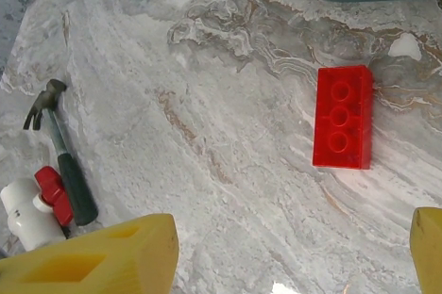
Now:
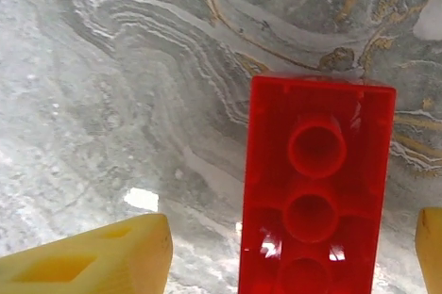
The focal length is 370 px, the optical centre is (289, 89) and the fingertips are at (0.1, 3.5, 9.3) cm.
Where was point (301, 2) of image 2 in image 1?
[344, 50]
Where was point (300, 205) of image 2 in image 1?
[336, 113]
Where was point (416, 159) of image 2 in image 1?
[395, 106]
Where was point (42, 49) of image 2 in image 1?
[256, 80]
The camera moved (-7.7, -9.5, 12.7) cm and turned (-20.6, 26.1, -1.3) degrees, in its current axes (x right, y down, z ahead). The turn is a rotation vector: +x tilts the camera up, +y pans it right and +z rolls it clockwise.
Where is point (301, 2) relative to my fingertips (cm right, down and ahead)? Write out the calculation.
Match in image 1: (344, 50)
Lens distortion: small
With the camera's turn undone = (344, 50) rotated by (20.6, -26.1, 1.3) degrees = (168, -104)
Parallax in x = 168 - 301 = -133 px
Pixels from centre = 168 - 289 = -121 px
Depth = (focal length * move right - pixels from centre * move ahead) / parallax = (370 * (-7.7) - (-121) * 12.7) / (-133) = (-2849 - (-1536.7)) / (-133) = -1312.3 / (-133) = 9.9 cm
Right of the camera = (x - centre x) * depth / focal length = (301 - 289) * 9.9 / 370 = 0.3 cm
Down from the camera = (y - centre y) * depth / focal length = (2 - 89) * 9.9 / 370 = -2.3 cm
Offset = (right, down, depth) - fingertips = (0.3, -2.3, 9.9) - (0.1, 3.5, 9.3) = (0.2, -5.8, 0.6) cm
Would the fingertips close on that exact spot? no
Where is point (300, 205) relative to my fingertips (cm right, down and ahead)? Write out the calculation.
Match in image 1: (336, 113)
Lens distortion: small
With the camera's turn undone = (336, 113) rotated by (20.6, -26.1, 1.3) degrees = (160, -29)
Parallax in y = -29 - 205 = -234 px
Pixels from centre = -29 - 89 = -118 px
Depth = (focal length * move down - pixels from centre * move ahead) / parallax = (370 * (-9.5) - (-118) * 12.7) / (-234) = (-3515 - (-1498.6)) / (-234) = -2016.4 / (-234) = 8.6 cm
Right of the camera = (x - centre x) * depth / focal length = (300 - 289) * 8.6 / 370 = 0.3 cm
Down from the camera = (y - centre y) * depth / focal length = (205 - 89) * 8.6 / 370 = 2.7 cm
Offset = (right, down, depth) - fingertips = (0.3, 2.7, 8.6) - (0.1, 3.5, 9.3) = (0.2, -0.8, -0.7) cm
Would the fingertips close on that exact spot? maybe
